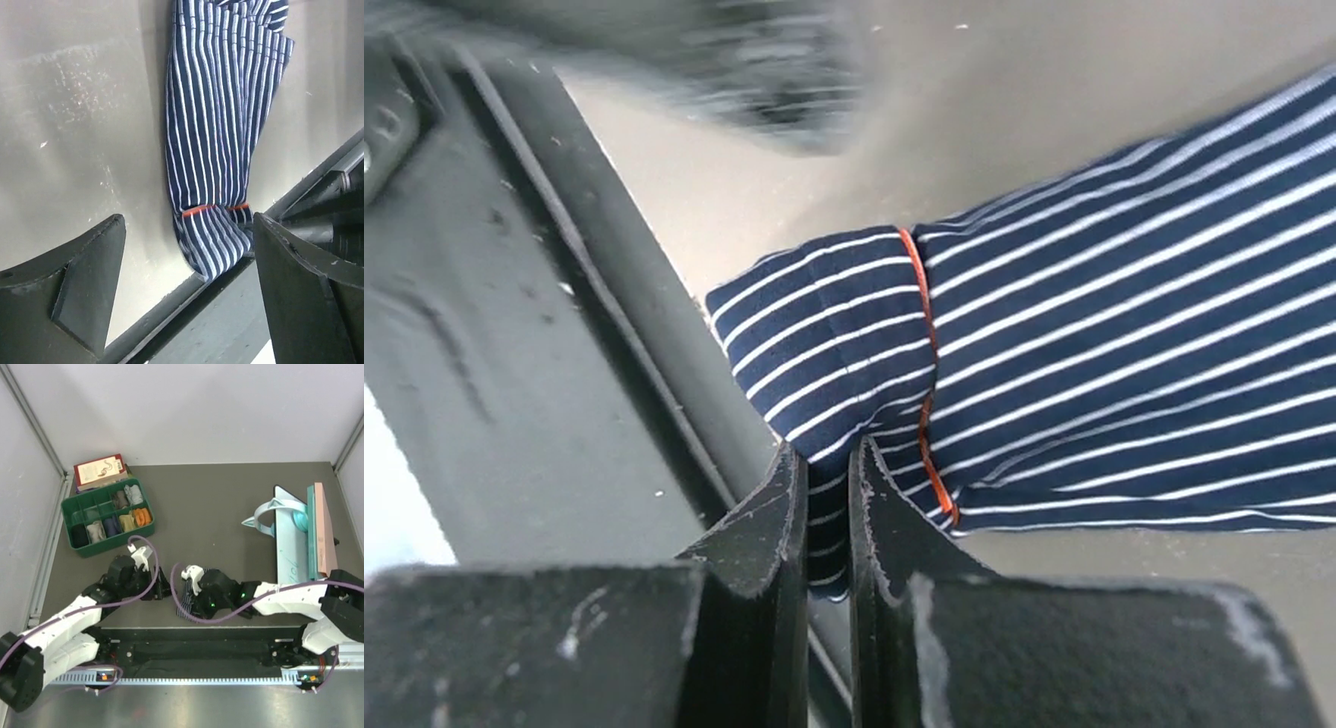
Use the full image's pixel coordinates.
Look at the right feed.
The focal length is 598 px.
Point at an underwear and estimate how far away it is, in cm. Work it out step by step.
Location: (1093, 319)
Opposite edges: (1021, 190), (1134, 527)
Apparent size = sqrt((1134 - 1021)**2 + (527 - 190)**2) = 355 px
Physical size ~ 8.5 cm
Depth = focal length * physical size / apparent size = 598 * 8.5 / 355 = 14.3 cm
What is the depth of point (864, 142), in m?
0.163
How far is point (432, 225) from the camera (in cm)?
22.3
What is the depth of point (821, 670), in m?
0.090
